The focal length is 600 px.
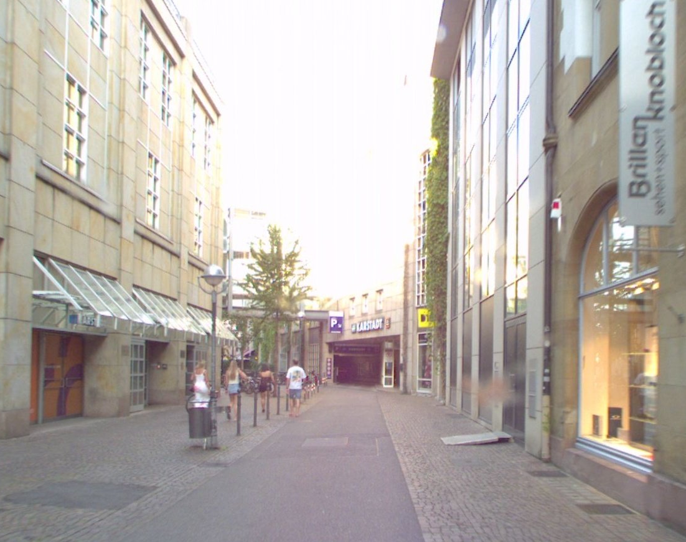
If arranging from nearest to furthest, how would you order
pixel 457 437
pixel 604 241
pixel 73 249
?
1. pixel 604 241
2. pixel 457 437
3. pixel 73 249

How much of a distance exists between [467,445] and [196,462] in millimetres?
4958

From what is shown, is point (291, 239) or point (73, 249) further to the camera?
point (291, 239)

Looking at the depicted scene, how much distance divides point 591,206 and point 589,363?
7.51 ft

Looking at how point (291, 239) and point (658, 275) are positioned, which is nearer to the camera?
point (658, 275)

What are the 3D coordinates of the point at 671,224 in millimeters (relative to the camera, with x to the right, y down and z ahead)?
(3058, -400, 5711)

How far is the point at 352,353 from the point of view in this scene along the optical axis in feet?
153

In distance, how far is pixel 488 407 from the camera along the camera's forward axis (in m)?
14.1

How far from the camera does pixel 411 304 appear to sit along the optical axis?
32516 millimetres

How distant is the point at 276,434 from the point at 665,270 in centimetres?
979

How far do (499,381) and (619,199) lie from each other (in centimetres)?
755

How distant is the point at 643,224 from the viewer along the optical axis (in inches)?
223

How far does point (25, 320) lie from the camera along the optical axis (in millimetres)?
12380

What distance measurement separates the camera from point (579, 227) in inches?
342

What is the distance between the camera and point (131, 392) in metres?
17.6

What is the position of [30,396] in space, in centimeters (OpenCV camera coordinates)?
(-650, 261, 1236)

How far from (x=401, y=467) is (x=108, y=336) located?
1122 cm

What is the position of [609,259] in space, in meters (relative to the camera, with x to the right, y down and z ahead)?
(3.97, -0.14, 9.08)

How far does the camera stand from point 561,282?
9.22 m

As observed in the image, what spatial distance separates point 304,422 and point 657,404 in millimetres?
11689

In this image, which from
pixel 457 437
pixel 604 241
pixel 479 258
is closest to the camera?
pixel 604 241

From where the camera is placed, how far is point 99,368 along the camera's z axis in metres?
16.9

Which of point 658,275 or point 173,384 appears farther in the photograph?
point 173,384
